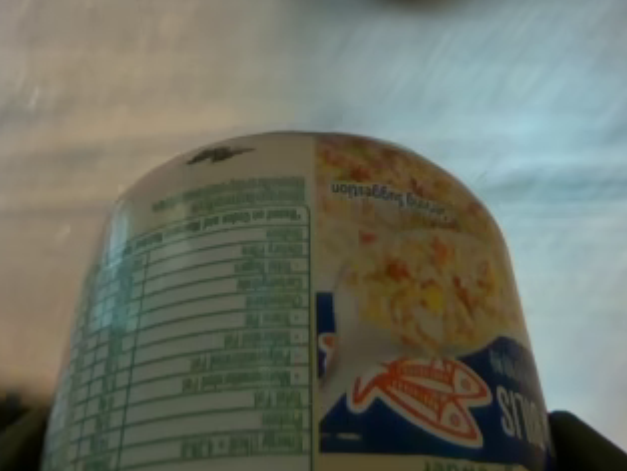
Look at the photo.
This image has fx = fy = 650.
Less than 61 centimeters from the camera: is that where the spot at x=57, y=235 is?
yes

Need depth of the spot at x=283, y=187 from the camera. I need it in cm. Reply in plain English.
The range from the camera to the spot at x=283, y=187 is 7.7 centimeters.

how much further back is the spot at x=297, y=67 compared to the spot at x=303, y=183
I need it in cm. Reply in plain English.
The front-to-back separation from the spot at x=303, y=183 back to the spot at x=297, y=67 is 8.7 centimeters.

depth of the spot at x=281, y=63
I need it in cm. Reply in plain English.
From the viewpoint of this photo, the spot at x=281, y=63 is 16.4 centimeters away.

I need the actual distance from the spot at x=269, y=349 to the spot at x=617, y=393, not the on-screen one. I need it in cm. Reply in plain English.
distance from the spot at x=269, y=349 to the spot at x=617, y=393 is roughly 19.9 centimeters

